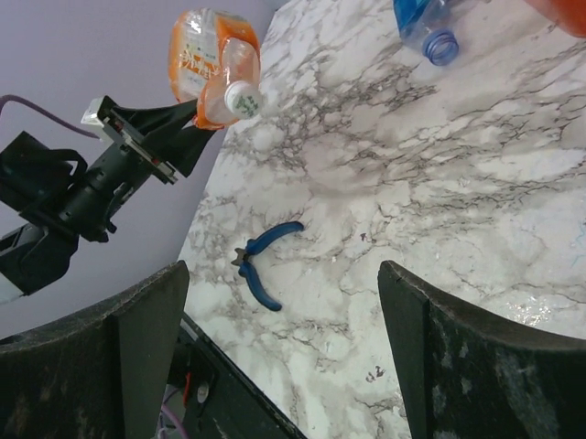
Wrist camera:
Which is at a greater distance from the camera, the point at x=197, y=326 or the point at x=391, y=217? Answer: The point at x=197, y=326
Verify: the point at x=523, y=172 has smaller depth from the camera than the point at x=446, y=147. Answer yes or no. Answer: Yes
What distance is the point at x=515, y=96 from the camera at? Roughly is fine. Answer: 0.30m
Could you estimate how far the point at x=561, y=122 is from the camera? Roughly is fine. Answer: 0.27m
Please tell me the depth of the point at x=285, y=15 as seen from the camera. Roughly is fine. Answer: 0.80m
Compute the norm of the vector from the point at x=446, y=147 to the point at x=197, y=326. Roughly is fine. Answer: 0.48m
